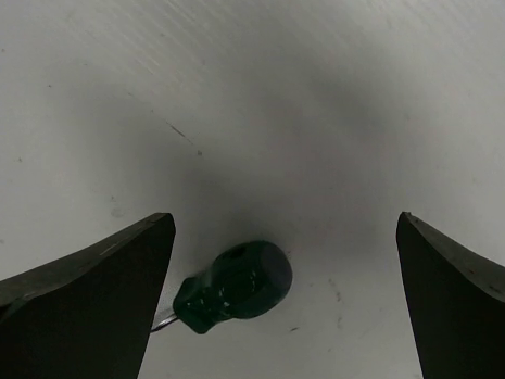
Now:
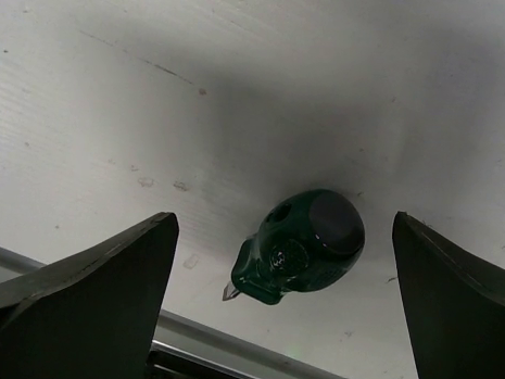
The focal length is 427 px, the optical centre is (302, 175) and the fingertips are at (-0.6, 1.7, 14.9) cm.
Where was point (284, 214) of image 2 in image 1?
[240, 253]
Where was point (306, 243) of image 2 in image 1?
[255, 275]
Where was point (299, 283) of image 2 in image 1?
[238, 310]
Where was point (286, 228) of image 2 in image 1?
[240, 263]
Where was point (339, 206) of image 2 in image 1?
[279, 255]
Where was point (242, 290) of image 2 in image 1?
[180, 317]
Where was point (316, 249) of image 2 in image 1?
[262, 280]
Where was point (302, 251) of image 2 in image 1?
[250, 281]
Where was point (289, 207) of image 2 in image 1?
[244, 249]
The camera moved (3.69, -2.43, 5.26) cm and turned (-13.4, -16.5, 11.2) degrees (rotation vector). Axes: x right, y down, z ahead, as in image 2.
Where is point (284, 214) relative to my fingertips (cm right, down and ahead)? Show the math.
Same point in image 1: (240, 253)
Lens distortion: small
With the camera's turn undone = (240, 253) rotated by (13.4, 16.5, -11.2) degrees = (370, 151)
Parallax in x = 370 - 284 = 86 px
Pixels from centre = 370 - 302 = 68 px
Depth = (focal length * move right - pixels from centre * move ahead) / parallax = (427 * 3.69 - 68 * 5.26) / 86 = (1575.63 - 357.68) / 86 = 1217.95 / 86 = 14.2 cm
Right of the camera = (x - centre x) * depth / focal length = (284 - 302) * 14.2 / 427 = -0.6 cm
Down from the camera = (y - centre y) * depth / focal length = (214 - 175) * 14.2 / 427 = 1.3 cm
Offset = (right, down, depth) - fingertips = (-0.6, 1.3, 14.2) - (-0.6, 1.7, 14.9) = (0.0, -0.4, -0.7) cm
If I closed now, would that point be between the fingertips? yes
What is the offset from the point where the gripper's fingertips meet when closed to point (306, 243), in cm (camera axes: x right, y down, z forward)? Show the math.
Same point in image 1: (255, 275)
Lens distortion: small
With the camera's turn undone = (255, 275) rotated by (13.4, 16.5, -11.2) degrees = (389, 169)
Parallax in x = 389 - 306 = 83 px
Pixels from centre = 389 - 302 = 87 px
Depth = (focal length * move right - pixels from centre * move ahead) / parallax = (427 * 3.69 - 87 * 5.26) / 83 = (1575.63 - 457.62) / 83 = 1118.01 / 83 = 13.5 cm
Right of the camera = (x - centre x) * depth / focal length = (306 - 302) * 13.5 / 427 = 0.1 cm
Down from the camera = (y - centre y) * depth / focal length = (243 - 175) * 13.5 / 427 = 2.1 cm
Offset = (right, down, depth) - fingertips = (0.1, 2.1, 13.5) - (-0.6, 1.7, 14.9) = (0.7, 0.4, -1.4) cm
If I closed now, would that point be between the fingertips? yes
